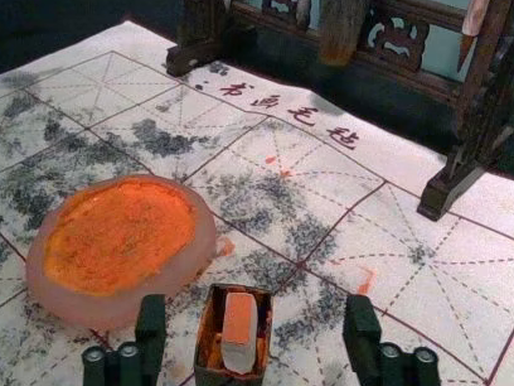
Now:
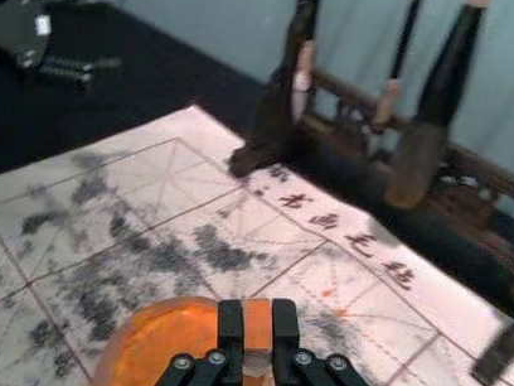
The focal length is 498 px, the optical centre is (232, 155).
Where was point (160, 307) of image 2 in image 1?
[94, 187]
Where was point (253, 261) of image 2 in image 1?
[195, 145]
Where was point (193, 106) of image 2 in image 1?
[127, 21]
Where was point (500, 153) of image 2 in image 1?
hidden
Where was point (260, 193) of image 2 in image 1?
[200, 87]
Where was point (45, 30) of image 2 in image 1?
out of view
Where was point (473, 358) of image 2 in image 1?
[419, 198]
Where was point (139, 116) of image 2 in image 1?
[71, 37]
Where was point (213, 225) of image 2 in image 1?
[152, 119]
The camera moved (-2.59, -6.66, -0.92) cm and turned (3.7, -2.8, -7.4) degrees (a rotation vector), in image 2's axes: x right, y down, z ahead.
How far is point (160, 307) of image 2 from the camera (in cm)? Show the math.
Match in image 1: (94, 187)
Lens distortion: small
Corrected for the turn = (94, 187) rotated by (-3.7, 2.8, 7.4) degrees = (114, 202)
Disparity in y = 202 − 307 = -105 px
Pixels from centre = 202 − 155 = 47 px
Depth = (focal length × move down − pixels from centre × move ahead) ÷ disparity = (498 × (-6.66) − 47 × (-0.92)) ÷ (-105) = (-3316.68 − (-43.24)) ÷ (-105) = -3273.44 ÷ (-105) = 31.2 cm
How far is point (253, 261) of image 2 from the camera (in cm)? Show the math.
Match in image 1: (195, 145)
Lens distortion: small
Corrected for the turn = (195, 145) rotated by (-3.7, 2.8, 7.4) degrees = (219, 174)
Disparity in y = 174 − 261 = -87 px
Pixels from centre = 174 − 155 = 19 px
Depth = (focal length × move down − pixels from centre × move ahead) ÷ disparity = (498 × (-6.66) − 19 × (-0.92)) ÷ (-87) = (-3316.68 − (-17.48)) ÷ (-87) = -3299.2 ÷ (-87) = 37.9 cm
